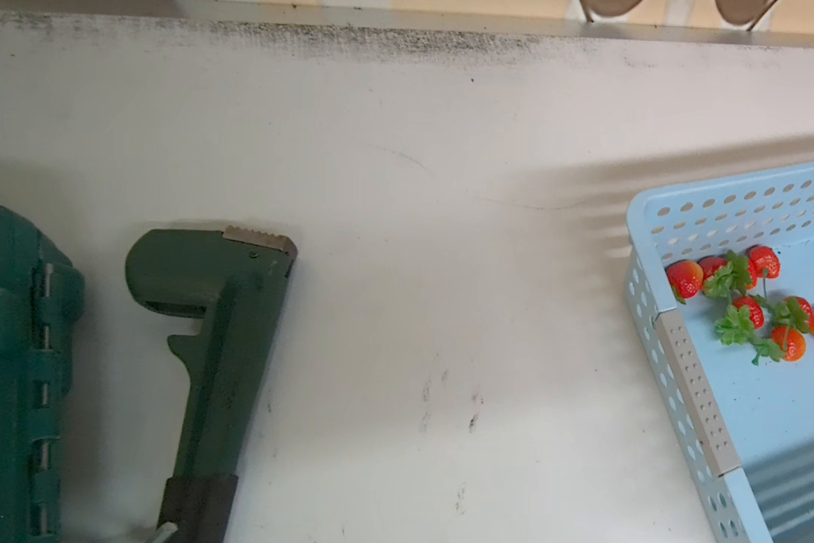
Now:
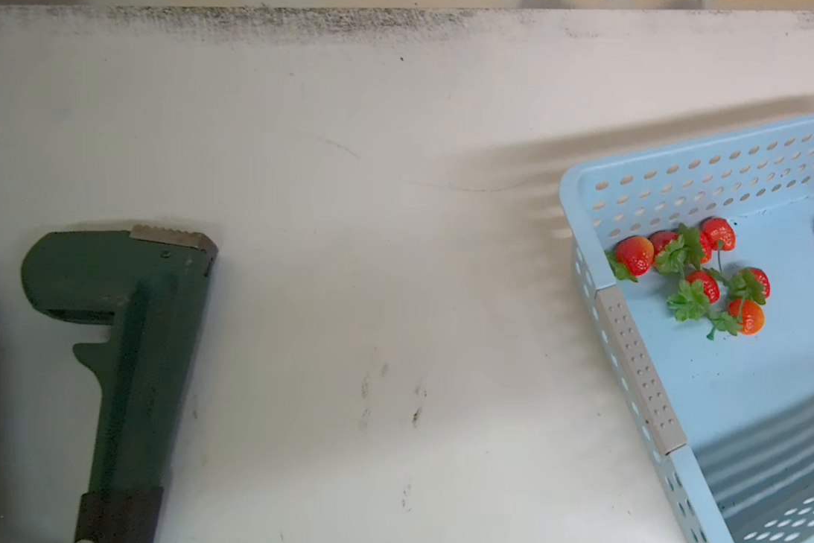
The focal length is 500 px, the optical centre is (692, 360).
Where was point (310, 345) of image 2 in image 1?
[377, 347]
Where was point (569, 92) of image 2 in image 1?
[625, 118]
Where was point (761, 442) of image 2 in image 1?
[799, 468]
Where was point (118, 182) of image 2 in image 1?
[211, 183]
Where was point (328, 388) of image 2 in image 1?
[391, 390]
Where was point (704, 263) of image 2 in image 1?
[750, 289]
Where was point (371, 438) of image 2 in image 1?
[430, 441]
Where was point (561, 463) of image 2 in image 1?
[607, 477]
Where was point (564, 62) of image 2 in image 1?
[622, 89]
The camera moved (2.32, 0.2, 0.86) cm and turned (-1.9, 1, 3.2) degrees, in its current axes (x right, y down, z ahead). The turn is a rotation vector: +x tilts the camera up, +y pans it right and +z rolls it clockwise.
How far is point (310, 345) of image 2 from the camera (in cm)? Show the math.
Match in image 1: (377, 347)
Lens distortion: small
Without the rotation = (377, 347) rotated by (1.9, -1, -3.2) degrees = (364, 348)
Disparity in x = 364 − 310 = 54 px
Pixels from centre = 364 − 692 = -328 px
Depth = (focal length × move right − pixels from centre × move ahead) ÷ disparity = (500 × 2.32 − (-328) × 0.86) ÷ 54 = (1160 − (-282.08)) ÷ 54 = 1442.08 ÷ 54 = 26.7 cm
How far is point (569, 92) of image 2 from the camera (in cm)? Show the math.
Match in image 1: (625, 118)
Lens distortion: small, but non-square pixels can throw off triangulation
Depth ≈ 37.4 cm
